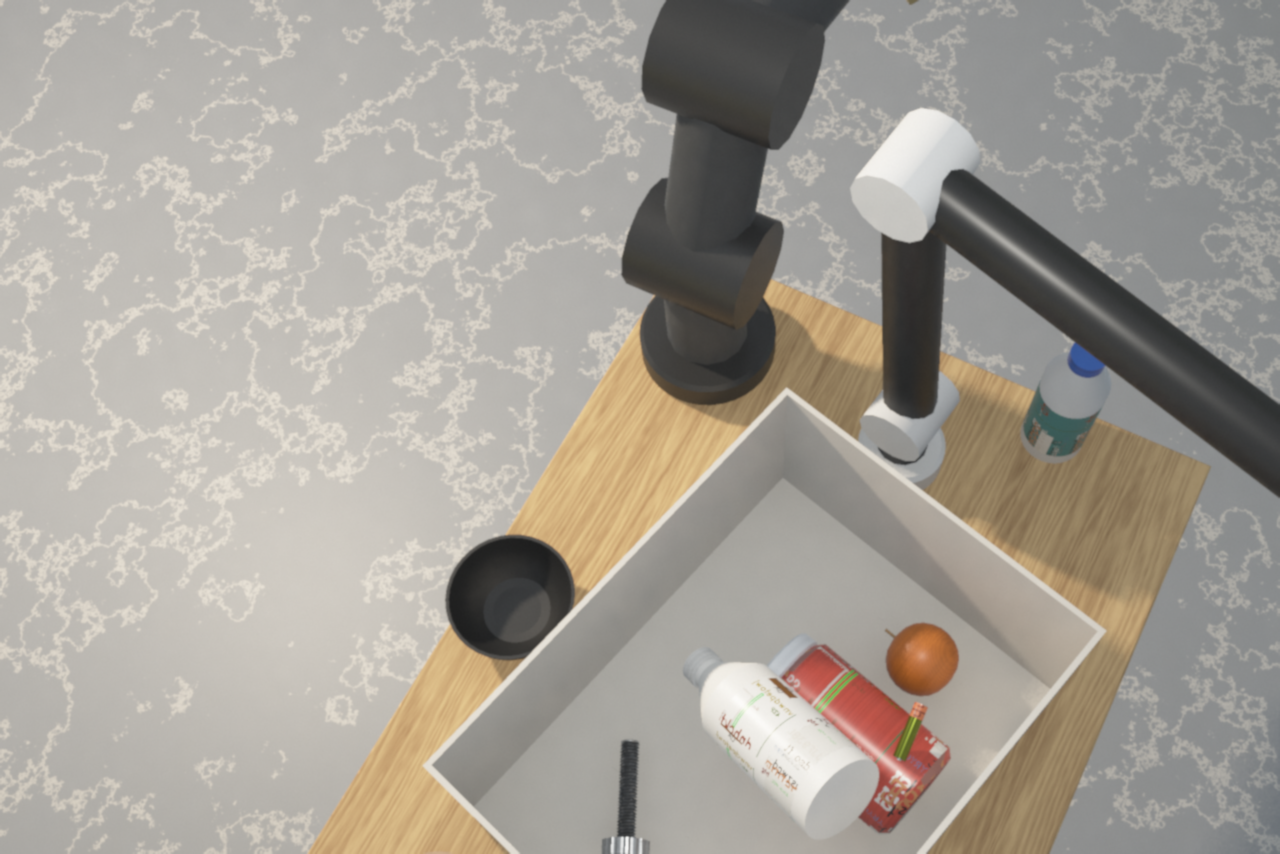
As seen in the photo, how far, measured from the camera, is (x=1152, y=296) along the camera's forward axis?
209.7 centimetres

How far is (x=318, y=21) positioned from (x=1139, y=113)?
1.417 m

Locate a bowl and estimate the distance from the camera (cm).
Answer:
(509,596), 120.9 cm

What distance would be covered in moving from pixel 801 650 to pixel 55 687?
1306 mm

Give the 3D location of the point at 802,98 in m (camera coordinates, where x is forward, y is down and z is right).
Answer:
(1.036, -0.247, 0.122)

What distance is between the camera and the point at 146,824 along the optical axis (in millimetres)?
1864

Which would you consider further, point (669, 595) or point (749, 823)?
point (669, 595)

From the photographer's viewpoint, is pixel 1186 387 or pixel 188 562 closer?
pixel 1186 387

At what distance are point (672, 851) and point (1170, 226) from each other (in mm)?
1466

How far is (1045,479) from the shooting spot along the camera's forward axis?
4.016ft

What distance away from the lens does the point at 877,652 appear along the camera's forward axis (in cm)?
116.5

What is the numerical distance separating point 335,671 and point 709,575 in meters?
0.905

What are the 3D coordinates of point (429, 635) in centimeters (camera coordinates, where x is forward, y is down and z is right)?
(194.9, 29.5, -29.8)

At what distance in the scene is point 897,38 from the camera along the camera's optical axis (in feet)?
7.687

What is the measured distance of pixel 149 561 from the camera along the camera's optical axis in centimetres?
202.9

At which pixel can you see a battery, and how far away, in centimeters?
(910, 731), 103.4 centimeters

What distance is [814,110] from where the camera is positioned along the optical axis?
2.291m

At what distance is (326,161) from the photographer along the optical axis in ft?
7.609

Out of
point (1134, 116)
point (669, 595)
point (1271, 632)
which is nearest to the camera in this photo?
point (669, 595)
